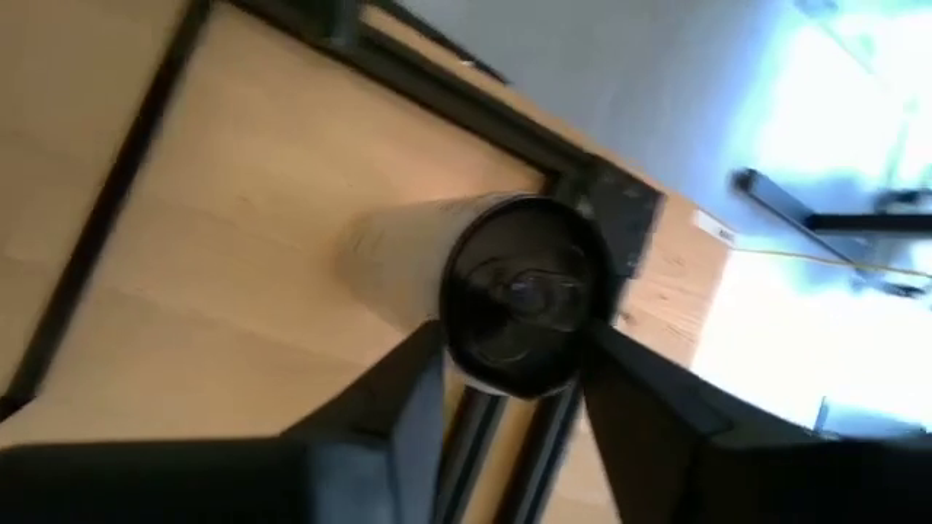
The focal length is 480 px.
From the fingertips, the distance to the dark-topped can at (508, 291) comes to 1.5 centimetres.
